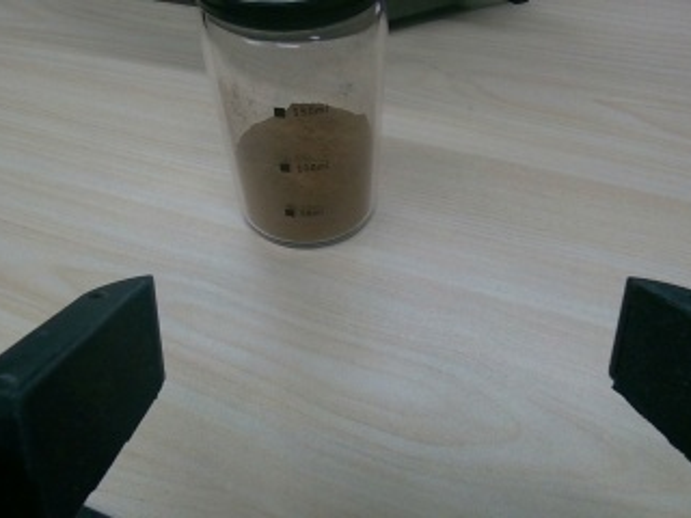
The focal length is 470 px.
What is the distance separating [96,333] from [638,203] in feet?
0.77

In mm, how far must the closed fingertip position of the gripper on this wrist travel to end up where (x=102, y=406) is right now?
63

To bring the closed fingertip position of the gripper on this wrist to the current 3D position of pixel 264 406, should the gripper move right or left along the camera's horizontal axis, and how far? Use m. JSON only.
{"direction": "left", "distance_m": 0.035}

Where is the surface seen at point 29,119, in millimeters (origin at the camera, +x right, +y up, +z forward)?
(-178, 79, 261)

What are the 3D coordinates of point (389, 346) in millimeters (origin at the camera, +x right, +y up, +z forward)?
(16, -32, 172)

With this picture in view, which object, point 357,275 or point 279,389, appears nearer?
point 279,389

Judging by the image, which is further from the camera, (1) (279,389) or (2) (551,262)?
(2) (551,262)

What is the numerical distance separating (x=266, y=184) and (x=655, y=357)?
0.14 metres

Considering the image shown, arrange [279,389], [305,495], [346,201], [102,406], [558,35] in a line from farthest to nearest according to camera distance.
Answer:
[558,35], [346,201], [279,389], [305,495], [102,406]

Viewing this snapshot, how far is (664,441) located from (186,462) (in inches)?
5.98

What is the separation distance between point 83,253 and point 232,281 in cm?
6.7

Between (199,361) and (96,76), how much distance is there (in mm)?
221

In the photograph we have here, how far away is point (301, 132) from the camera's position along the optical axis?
6.16 inches

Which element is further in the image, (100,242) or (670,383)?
(100,242)

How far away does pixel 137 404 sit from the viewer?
8.0 cm

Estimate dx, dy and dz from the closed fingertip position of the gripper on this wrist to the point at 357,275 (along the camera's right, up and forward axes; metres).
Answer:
(-0.003, 0.000, 0.080)

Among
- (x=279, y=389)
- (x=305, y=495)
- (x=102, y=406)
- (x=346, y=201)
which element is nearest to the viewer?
(x=102, y=406)

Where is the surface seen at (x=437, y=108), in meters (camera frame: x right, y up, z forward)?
(0.053, 0.087, 0.271)

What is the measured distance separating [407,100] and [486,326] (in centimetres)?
15.5

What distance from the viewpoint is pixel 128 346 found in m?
0.08

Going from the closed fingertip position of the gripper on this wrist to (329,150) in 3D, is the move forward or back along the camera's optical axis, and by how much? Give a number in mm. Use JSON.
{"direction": "forward", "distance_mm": 53}

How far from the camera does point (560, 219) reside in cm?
21.5

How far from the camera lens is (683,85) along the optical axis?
29.1cm

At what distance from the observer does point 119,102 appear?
0.27 meters

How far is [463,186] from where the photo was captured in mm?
228

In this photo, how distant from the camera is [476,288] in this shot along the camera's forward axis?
0.19 m

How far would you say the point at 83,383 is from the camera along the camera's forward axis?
2.60 inches
